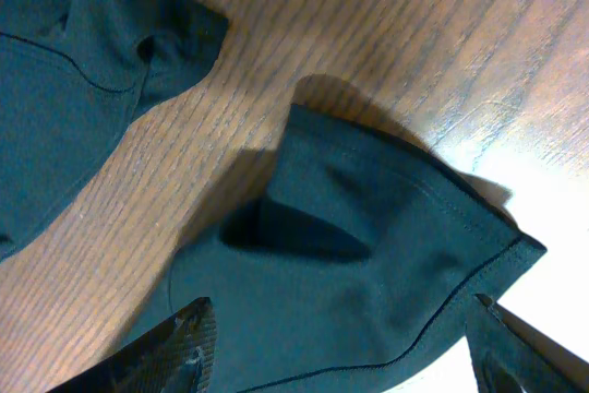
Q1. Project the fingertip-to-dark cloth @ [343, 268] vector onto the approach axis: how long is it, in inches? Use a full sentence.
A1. The approach-axis offset between the TCP and the dark cloth @ [343, 268] is 1.2 in.

